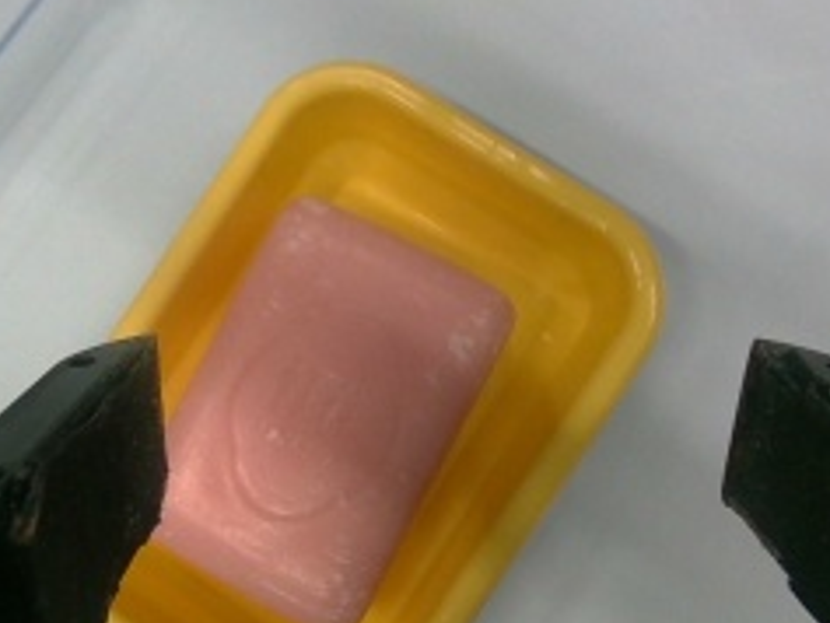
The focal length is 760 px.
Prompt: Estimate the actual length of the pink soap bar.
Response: Approximately 0.075m

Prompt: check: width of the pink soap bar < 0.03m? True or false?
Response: False

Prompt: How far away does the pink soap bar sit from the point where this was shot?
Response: Approximately 0.146m

